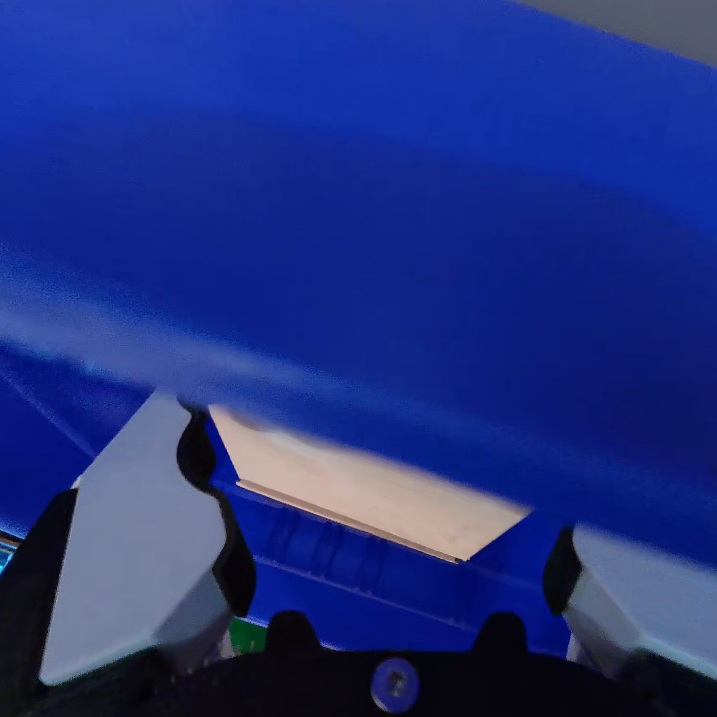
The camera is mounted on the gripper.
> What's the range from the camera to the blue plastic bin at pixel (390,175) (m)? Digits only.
0.056
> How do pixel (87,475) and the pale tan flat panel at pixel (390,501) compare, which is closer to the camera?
pixel (87,475)
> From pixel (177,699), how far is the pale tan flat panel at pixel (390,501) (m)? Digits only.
0.104
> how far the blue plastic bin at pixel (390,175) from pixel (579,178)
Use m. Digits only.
0.025
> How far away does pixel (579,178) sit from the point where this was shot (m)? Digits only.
0.055
